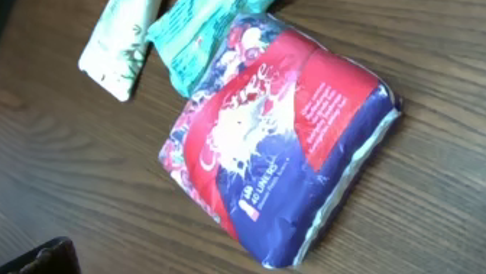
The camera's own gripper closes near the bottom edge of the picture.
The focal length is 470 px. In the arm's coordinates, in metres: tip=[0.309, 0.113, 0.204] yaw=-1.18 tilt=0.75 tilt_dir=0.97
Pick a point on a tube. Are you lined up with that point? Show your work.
Tube: pixel (113, 55)
Spot straight below the gripper: (468, 208)
Error right in the image ≈ -0.300 m
Error up in the image ≈ 0.125 m
Image right, in the arm's axes = (cos(yaw), sin(yaw)) = (cos(-1.18), sin(-1.18)) = (0.381, -0.925)
Image up, in the arm's axes = (-sin(yaw), cos(yaw)) = (0.925, 0.381)
Move = error right × image right + error up × image up = -0.300 × (0.381, -0.925) + 0.125 × (0.925, 0.381) = (0.001, 0.325) m
New position = tip + move = (0.309, 0.113) + (0.001, 0.325) = (0.310, 0.438) m
Length of the move = √(0.001² + 0.325²) = 0.325 m
Lined up (within 0.02 m)? 0.325 ≥ 0.02, so no
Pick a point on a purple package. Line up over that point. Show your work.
Purple package: pixel (290, 113)
Spot straight below the gripper: (468, 208)
Error right in the image ≈ -0.093 m
Error up in the image ≈ 0.056 m
Image right, in the arm's axes = (cos(yaw), sin(yaw)) = (cos(-1.18), sin(-1.18)) = (0.381, -0.925)
Image up, in the arm's axes = (-sin(yaw), cos(yaw)) = (0.925, 0.381)
Move = error right × image right + error up × image up = -0.093 × (0.381, -0.925) + 0.056 × (0.925, 0.381) = (0.016, 0.107) m
New position = tip + move = (0.309, 0.113) + (0.016, 0.107) = (0.325, 0.220) m
Length of the move = √(0.016² + 0.107²) = 0.108 m
Lined up before moving (within 0.02 m)? 0.108 ≥ 0.02, so no
